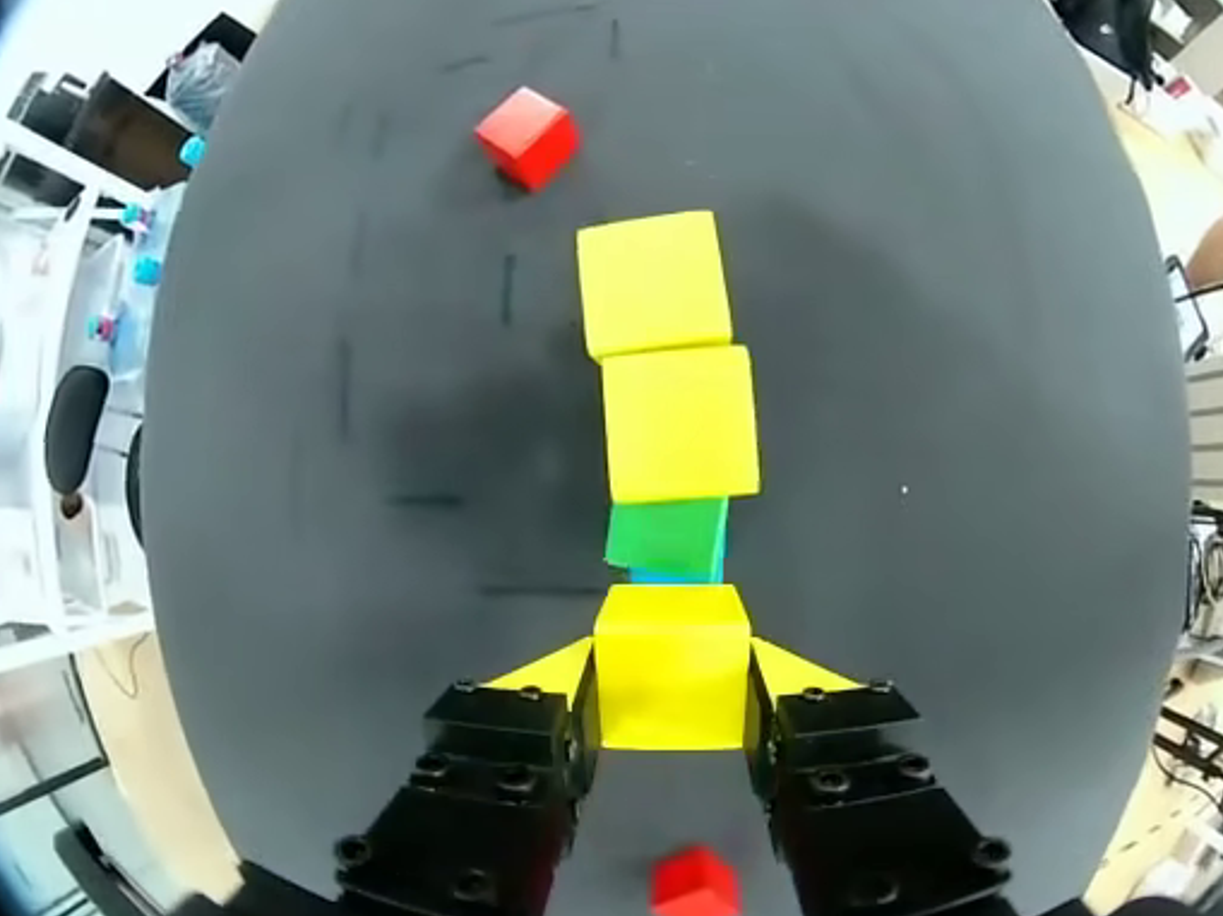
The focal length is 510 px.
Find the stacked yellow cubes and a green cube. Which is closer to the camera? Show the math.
Stacked yellow cubes: pixel (683, 421), depth ~ 10.2 cm
Green cube: pixel (669, 539), depth ~ 13.1 cm
Compare the depths: 10.2 < 13.1
Closer to the camera: stacked yellow cubes
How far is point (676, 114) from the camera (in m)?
0.196
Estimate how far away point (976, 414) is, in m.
0.187
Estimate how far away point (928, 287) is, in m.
0.190
